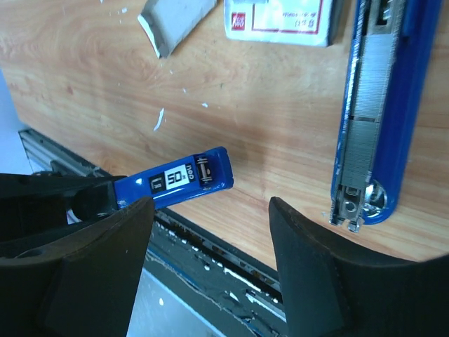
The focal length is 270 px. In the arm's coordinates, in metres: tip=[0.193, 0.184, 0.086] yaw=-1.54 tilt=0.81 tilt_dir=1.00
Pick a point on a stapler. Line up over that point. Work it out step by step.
Stapler: pixel (393, 29)
Where the gripper would land: (280, 159)
Offset right in the image: about 0.060 m
Offset up in the image: about 0.085 m
Image right, in the arm's axes = (cos(yaw), sin(yaw)) = (cos(-1.54), sin(-1.54)) = (0.031, -1.000)
Image up, in the arm's axes = (-sin(yaw), cos(yaw)) = (1.000, 0.031)
Move = offset right * image right + offset up * image up = 0.060 * (0.031, -1.000) + 0.085 * (1.000, 0.031) = (0.087, -0.057) m
Goal = tip + move = (0.193, 0.184) + (0.087, -0.057) = (0.280, 0.127) m
Distance to move = sqrt(0.087^2 + (-0.057)^2) = 0.104 m
Lined up to begin with (within 0.02 m)? 0.104 >= 0.02, so no
